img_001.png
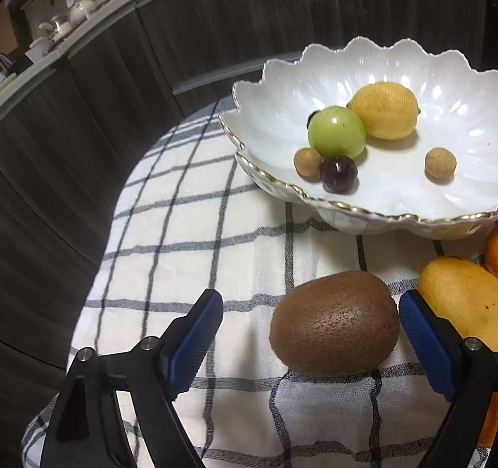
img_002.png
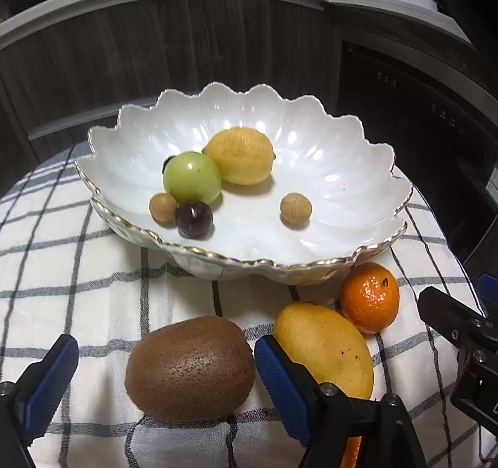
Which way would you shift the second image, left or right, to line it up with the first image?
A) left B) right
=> B
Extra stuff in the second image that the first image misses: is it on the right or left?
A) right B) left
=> A
